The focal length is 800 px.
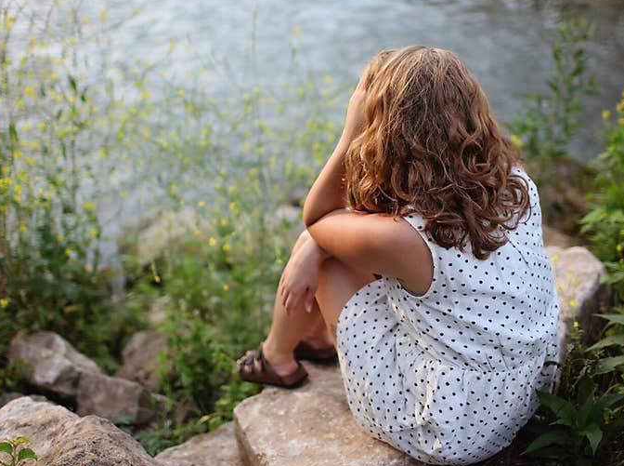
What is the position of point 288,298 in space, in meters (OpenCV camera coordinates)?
(-0.07, 0.18, 2.24)

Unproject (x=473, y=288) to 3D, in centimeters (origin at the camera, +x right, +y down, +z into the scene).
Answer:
(39, 13, 192)

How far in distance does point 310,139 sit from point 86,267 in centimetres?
114

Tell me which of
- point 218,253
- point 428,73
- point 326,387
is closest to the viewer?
point 428,73

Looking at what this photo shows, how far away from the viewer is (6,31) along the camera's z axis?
2.89 metres

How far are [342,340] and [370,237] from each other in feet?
1.14

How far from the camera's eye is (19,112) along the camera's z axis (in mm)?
3086

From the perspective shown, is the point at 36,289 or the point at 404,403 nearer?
the point at 404,403

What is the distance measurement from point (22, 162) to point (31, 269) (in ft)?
1.56

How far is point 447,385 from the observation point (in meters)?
1.98

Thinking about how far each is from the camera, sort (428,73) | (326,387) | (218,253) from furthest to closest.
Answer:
(218,253)
(326,387)
(428,73)

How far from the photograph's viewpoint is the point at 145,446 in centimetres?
262

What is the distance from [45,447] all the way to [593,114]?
4031mm

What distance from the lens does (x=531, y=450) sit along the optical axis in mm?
2078

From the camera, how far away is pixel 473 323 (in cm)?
194

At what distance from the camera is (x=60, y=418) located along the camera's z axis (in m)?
2.17

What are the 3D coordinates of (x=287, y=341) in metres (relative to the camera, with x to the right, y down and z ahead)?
(-0.07, 0.33, 2.40)

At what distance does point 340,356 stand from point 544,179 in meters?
2.00

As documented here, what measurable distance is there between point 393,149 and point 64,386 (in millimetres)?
1509

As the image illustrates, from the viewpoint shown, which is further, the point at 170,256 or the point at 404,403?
the point at 170,256

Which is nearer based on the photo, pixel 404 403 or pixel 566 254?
pixel 404 403

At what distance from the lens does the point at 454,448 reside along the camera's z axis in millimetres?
2017

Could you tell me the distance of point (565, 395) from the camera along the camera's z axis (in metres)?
2.17
